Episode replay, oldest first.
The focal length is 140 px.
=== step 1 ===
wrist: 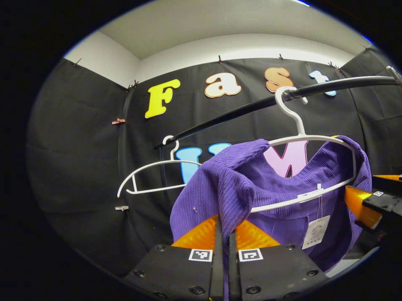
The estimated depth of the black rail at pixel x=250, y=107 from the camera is 8.2 inches.
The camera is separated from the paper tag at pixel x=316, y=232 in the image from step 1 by 5.2 inches.
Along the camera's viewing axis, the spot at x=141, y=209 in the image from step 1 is 32.4 inches out.
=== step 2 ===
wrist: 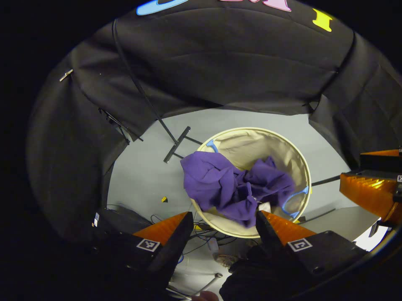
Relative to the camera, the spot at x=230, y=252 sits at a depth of 15.5 inches.
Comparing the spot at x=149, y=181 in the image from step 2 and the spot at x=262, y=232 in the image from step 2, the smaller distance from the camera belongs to the spot at x=262, y=232 in the image from step 2.
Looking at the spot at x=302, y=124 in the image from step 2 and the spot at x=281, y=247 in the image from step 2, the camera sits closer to the spot at x=281, y=247 in the image from step 2.
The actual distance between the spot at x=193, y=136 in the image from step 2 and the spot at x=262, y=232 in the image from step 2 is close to 34.7 inches.
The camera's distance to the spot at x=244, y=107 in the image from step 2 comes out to 35.6 inches.
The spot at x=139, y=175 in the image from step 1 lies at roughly 33.8 inches from the camera.
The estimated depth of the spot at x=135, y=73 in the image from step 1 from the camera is 51.6 inches.
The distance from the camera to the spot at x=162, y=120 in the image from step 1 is 34.0 inches.
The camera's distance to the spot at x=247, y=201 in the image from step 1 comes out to 4.2 inches.
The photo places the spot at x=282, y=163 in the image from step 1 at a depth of 23.3 inches.
